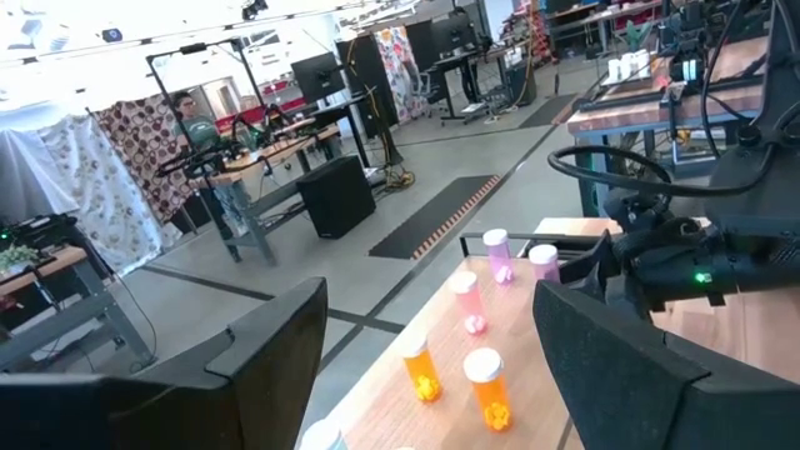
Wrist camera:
How far should the jaws open to grab the white cap at (481, 361)? (in cm) It's about 2.7 centimeters across.
What is the distance between the camera and the pink bottle at (495, 236)? (in cm) The camera is 46.0 centimeters from the pink bottle at (495, 236).
Distance from the white cap at (481, 361) to the pink bottle at (495, 236)? (in cm) Somewhere around 19.7 centimeters.
